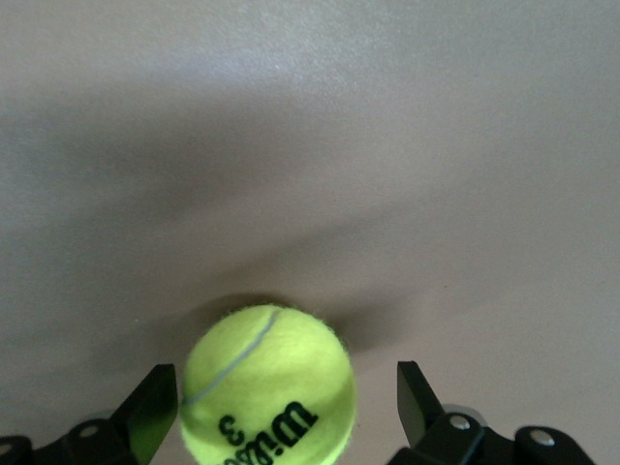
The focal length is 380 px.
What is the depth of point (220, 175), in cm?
14.2
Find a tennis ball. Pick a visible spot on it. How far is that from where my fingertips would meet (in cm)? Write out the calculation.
Where the fingertips would meet: at (287, 370), depth ≈ 16.4 cm
Tennis ball: at (269, 396), depth ≈ 11.8 cm
Ahead = object depth − fingertip depth = 11.8 − 16.4 = -4.6 cm
Right of the fingertips ≈ -0.3 cm
Down from the fingertips ≈ -0.8 cm
Distance = √(ahead² + right² + down²) = √((-4.6)² + (-0.3)² + (-0.8)²) = 4.7 cm
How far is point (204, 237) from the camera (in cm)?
14.8
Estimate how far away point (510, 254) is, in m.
0.179
